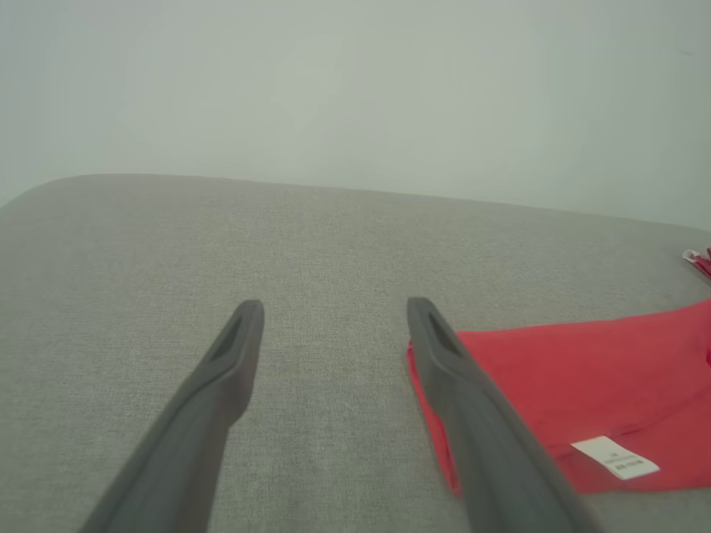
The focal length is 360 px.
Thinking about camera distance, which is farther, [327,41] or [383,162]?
[383,162]

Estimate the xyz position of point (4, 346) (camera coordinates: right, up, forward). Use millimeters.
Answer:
(-217, -49, 206)

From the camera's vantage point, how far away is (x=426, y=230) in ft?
1.289

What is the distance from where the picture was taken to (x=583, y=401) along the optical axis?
23.0 centimetres

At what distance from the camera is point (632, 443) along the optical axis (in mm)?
211

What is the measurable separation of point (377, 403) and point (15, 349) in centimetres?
22.4

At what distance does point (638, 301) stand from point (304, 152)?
507 millimetres

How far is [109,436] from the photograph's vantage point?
175mm

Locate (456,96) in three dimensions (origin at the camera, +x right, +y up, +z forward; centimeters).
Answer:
(16.2, 27.2, 59.2)

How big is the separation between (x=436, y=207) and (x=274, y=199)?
0.636ft

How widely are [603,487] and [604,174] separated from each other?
66.4 centimetres

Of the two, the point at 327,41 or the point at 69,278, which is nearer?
the point at 69,278

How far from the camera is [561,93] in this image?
0.601m

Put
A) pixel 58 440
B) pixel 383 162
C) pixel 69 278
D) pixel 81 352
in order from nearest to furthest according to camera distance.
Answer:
1. pixel 58 440
2. pixel 81 352
3. pixel 69 278
4. pixel 383 162

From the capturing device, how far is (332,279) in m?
0.300

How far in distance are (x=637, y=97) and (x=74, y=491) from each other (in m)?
0.850

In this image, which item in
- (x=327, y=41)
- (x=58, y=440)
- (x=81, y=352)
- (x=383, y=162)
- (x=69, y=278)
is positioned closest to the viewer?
(x=58, y=440)

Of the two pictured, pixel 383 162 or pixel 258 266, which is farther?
pixel 383 162

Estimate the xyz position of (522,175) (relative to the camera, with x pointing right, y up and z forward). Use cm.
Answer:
(30.7, 16.7, 67.9)

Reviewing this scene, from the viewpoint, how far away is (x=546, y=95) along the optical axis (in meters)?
0.602

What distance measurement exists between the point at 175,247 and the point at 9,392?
0.153 m

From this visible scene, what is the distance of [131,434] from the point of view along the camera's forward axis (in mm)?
177

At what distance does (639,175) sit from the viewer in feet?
2.266
